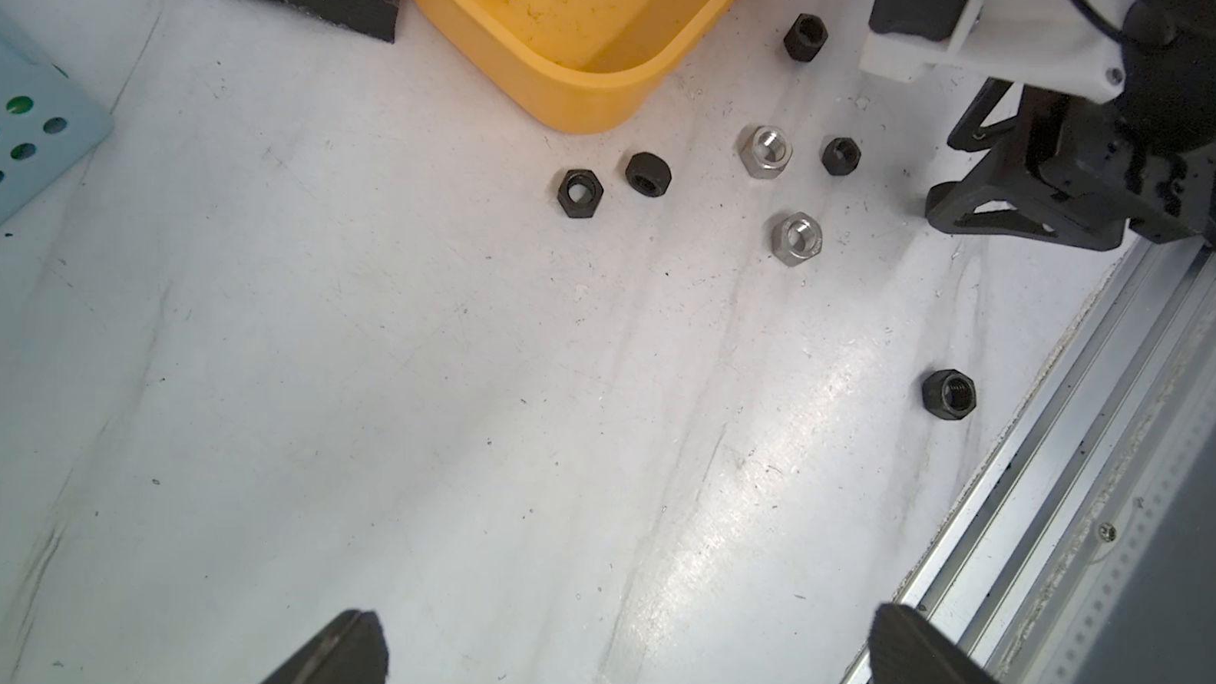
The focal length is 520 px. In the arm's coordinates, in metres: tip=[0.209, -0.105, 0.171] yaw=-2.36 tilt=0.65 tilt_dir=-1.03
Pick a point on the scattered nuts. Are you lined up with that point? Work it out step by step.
Scattered nuts: pixel (795, 238)
Where the gripper would land, going straight down: (545, 499)
Error right in the image ≈ 0.137 m
Error up in the image ≈ 0.129 m
Image right, in the arm's axes = (cos(yaw), sin(yaw)) = (cos(-2.36), sin(-2.36)) = (-0.710, -0.704)
Image up, in the arm's axes = (-sin(yaw), cos(yaw)) = (0.704, -0.710)
Move = error right × image right + error up × image up = 0.137 × (-0.710, -0.704) + 0.129 × (0.704, -0.710) = (-0.006, -0.188) m
New position = tip + move = (0.209, -0.105) + (-0.006, -0.188) = (0.203, -0.293) m
Length of the move = √((-0.006)² + (-0.188)²) = 0.188 m
Lined up (within 0.02 m)? 0.188 ≥ 0.02, so no
